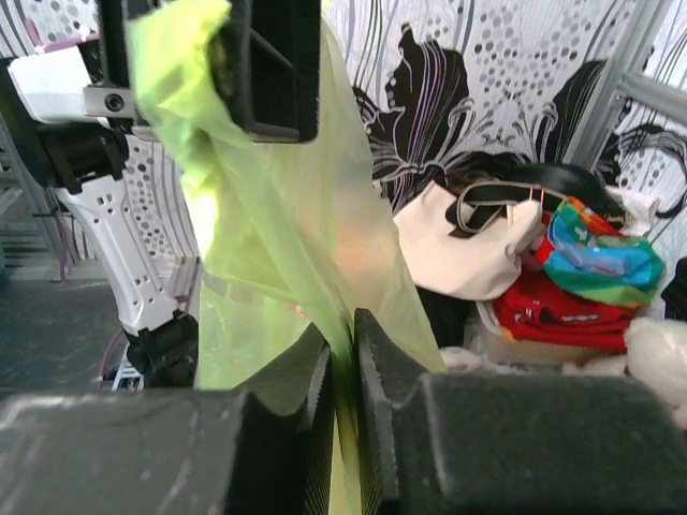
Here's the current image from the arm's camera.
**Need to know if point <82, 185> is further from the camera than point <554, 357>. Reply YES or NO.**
NO

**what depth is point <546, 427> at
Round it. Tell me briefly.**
I'd estimate 3 centimeters.

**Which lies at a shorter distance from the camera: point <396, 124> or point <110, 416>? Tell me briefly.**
Should be point <110, 416>.

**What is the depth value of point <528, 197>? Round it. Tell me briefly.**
Somewhere near 72 centimeters.

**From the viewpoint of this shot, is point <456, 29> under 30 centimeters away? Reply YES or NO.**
NO

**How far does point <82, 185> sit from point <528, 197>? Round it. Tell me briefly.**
The distance is about 66 centimeters.

